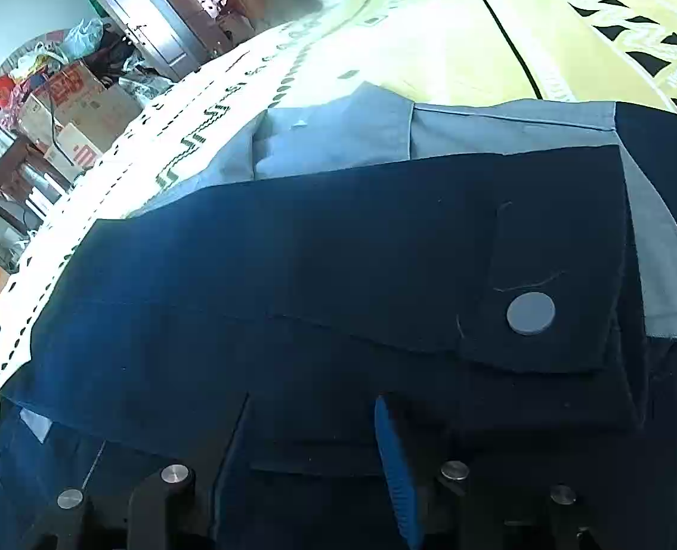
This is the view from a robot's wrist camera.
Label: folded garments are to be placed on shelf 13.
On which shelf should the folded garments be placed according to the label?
The folded garments should be placed on shelf 13.
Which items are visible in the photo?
Navy garment, grey-blue fabric, patterned cloth, cardboard boxes, plastic bags, gripper jaws
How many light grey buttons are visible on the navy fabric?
One button
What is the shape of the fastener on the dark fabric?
The fastener is round.
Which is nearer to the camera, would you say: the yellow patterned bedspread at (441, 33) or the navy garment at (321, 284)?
That's the navy garment.
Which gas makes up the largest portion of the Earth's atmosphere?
Nitrogen makes up the largest portion of the Earth's atmosphere.
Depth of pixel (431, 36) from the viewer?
323 millimetres from the camera.
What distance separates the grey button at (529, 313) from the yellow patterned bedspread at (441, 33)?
Just about 342 millimetres.
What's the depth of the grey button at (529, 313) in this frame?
Somewhere near 112 millimetres.
